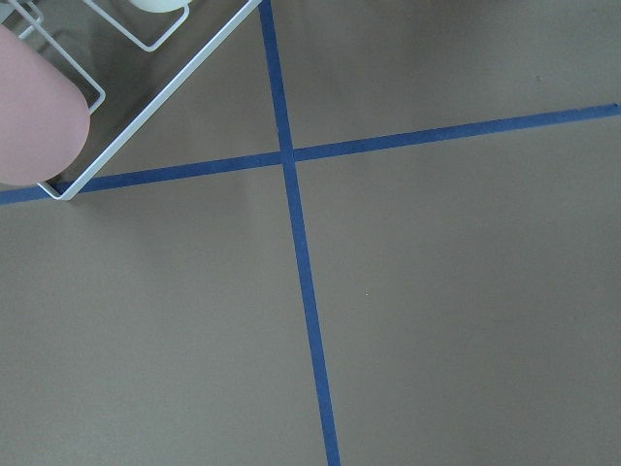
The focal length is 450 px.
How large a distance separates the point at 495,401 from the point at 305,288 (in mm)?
176

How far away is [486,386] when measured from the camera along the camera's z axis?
0.36m

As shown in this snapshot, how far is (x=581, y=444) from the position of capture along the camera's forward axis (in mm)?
362

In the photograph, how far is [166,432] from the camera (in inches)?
13.69

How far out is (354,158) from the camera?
0.35 metres

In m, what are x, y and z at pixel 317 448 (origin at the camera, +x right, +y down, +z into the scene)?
(0.005, 0.166, 0.353)

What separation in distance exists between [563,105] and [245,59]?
9.89 inches

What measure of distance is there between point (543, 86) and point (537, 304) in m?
0.17

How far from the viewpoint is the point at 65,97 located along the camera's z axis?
0.27 m

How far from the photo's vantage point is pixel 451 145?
35.3cm

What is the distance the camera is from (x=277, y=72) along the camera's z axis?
0.35 meters

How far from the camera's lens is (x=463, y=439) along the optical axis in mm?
358

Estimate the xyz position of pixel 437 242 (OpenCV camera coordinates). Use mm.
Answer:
(99, 5, 354)

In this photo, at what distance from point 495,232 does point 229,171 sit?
213 mm

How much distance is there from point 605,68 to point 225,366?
1.249ft

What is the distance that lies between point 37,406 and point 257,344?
174 mm

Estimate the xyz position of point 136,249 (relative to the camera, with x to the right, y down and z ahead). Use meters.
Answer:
(-0.133, 0.010, 0.344)

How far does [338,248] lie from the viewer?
0.35 m
